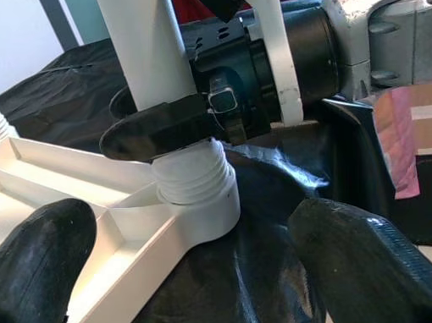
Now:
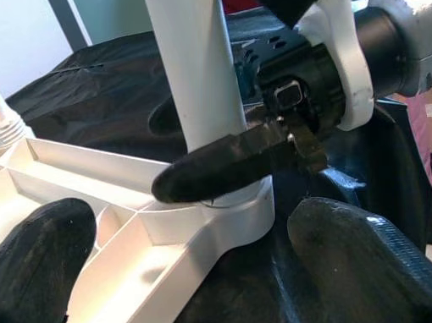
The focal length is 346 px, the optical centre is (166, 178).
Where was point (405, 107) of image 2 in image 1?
[370, 110]
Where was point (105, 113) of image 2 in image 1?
[89, 114]
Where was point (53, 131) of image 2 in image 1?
[38, 131]
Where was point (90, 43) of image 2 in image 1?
[81, 43]
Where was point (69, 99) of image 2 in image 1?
[56, 99]
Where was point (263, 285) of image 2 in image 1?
[224, 278]
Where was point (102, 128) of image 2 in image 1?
[86, 128]
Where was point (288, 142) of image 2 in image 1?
moved
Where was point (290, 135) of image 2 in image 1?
moved
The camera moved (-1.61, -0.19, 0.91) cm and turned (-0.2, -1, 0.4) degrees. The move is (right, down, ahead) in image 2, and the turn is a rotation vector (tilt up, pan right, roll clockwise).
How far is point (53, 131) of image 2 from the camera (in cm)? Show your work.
In image 1: (38, 131)
Lens distortion: small
Without the rotation = (38, 131) rotated by (0.2, 1, -0.4) degrees = (44, 131)
Shift in x = 44 - 53 = -9 px, too small to triangulate
Depth by eye ~ 48.4 cm
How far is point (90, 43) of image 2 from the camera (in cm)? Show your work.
In image 1: (81, 43)
Lens distortion: small
Without the rotation = (81, 43) rotated by (0.2, 1, -0.4) degrees = (86, 43)
Shift in x = 86 - 90 = -4 px, too small to triangulate
Depth by eye ~ 93.8 cm
